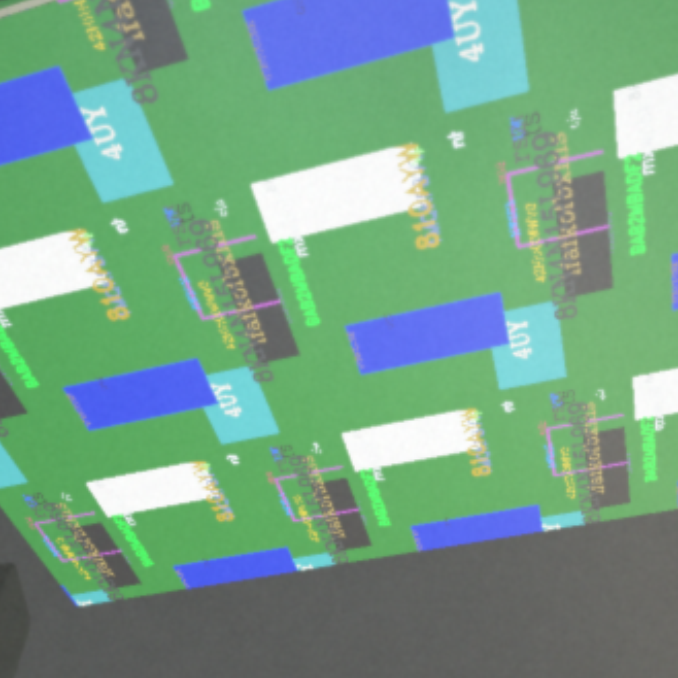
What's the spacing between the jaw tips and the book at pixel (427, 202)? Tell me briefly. My estimate: 8.2 cm.
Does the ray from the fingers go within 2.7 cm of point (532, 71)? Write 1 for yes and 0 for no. 0
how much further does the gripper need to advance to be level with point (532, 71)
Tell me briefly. 7.2 cm ahead.
